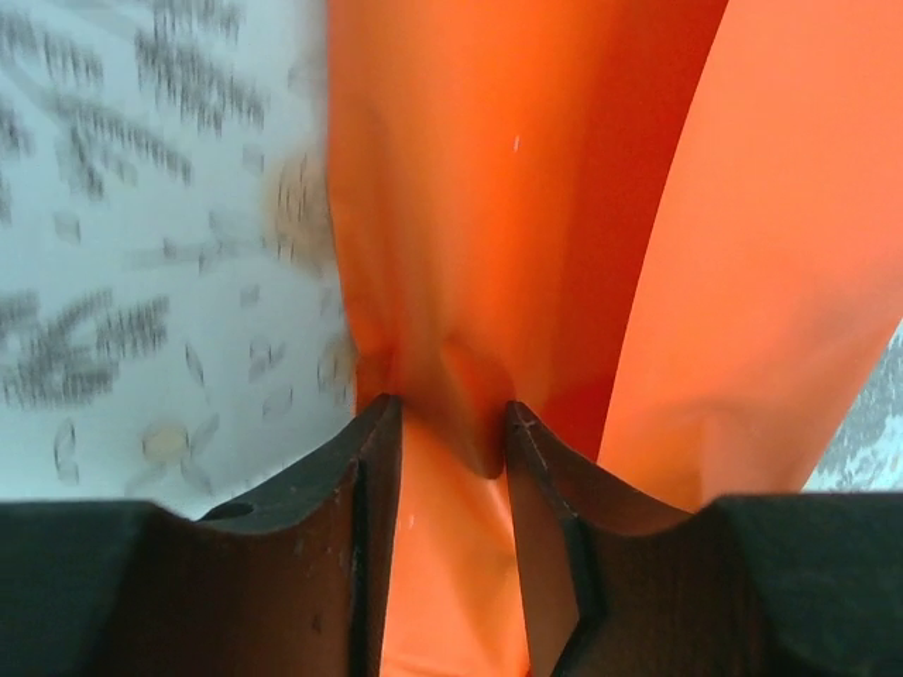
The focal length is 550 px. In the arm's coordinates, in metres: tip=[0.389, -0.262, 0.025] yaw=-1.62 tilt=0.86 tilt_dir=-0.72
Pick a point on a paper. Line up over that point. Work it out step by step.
Paper: at (177, 358)
Going straight down, the gripper lands at: (450, 409)
Gap right in the image ≈ -0.063 m
Gap up in the image ≈ 0.022 m
Image right, in the arm's axes = (cos(yaw), sin(yaw)) = (cos(-1.62), sin(-1.62)) = (-0.049, -0.999)
Image up, in the arm's axes = (-sin(yaw), cos(yaw)) = (0.999, -0.049)
Move = gap right × image right + gap up × image up = -0.063 × (-0.049, -0.999) + 0.022 × (0.999, -0.049) = (0.025, 0.062) m
Goal = tip + move = (0.389, -0.262) + (0.025, 0.062) = (0.414, -0.200) m
Length of the move = √(0.025² + 0.062²) = 0.067 m
Lined up before the move (within 0.02 m)? 0.067 ≥ 0.02, so no
